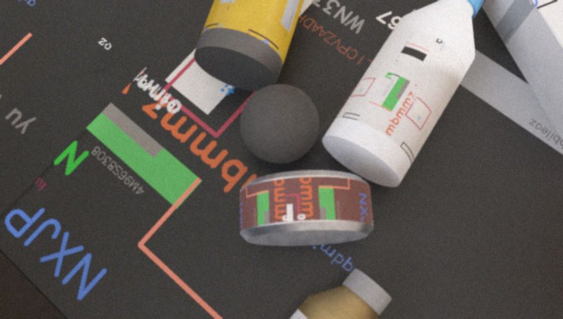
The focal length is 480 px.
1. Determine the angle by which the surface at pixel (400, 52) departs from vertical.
62°
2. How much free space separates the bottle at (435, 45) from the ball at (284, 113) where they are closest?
5 millimeters
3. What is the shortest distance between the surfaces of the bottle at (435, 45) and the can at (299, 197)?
15 millimeters
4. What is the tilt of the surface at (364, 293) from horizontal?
5°
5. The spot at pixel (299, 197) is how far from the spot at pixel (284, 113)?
70 millimeters
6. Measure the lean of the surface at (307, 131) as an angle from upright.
34°
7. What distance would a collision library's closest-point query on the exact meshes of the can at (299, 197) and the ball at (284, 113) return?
21 millimeters
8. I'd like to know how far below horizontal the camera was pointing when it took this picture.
73°
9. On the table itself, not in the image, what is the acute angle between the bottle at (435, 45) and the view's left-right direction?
57°
